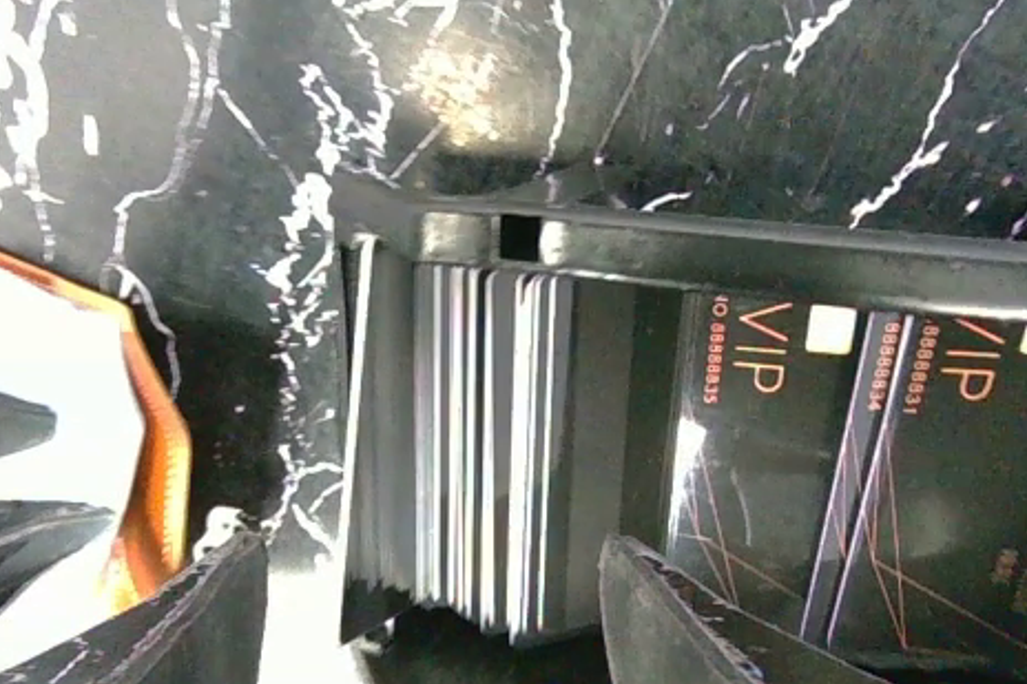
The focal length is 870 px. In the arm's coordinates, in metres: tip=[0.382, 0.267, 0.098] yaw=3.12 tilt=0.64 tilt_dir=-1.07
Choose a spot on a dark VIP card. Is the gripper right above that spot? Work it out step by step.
Dark VIP card: at (764, 361)
Spot straight below the gripper: (507, 478)
Error right in the picture ≈ 0.049 m
Error up in the picture ≈ 0.025 m
Picture right, in the arm's axes = (cos(yaw), sin(yaw)) = (cos(3.12), sin(3.12)) = (-1.000, 0.022)
Picture up, in the arm's axes = (-sin(yaw), cos(yaw)) = (-0.022, -1.000)
Move = error right × picture right + error up × picture up = 0.049 × (-1.000, 0.022) + 0.025 × (-0.022, -1.000) = (-0.050, -0.024) m
Goal = tip + move = (0.382, 0.267) + (-0.050, -0.024) = (0.332, 0.243) m
Length of the move = √((-0.050)² + (-0.024)²) = 0.055 m
Lined up (within 0.02 m)? 0.055 ≥ 0.02, so no
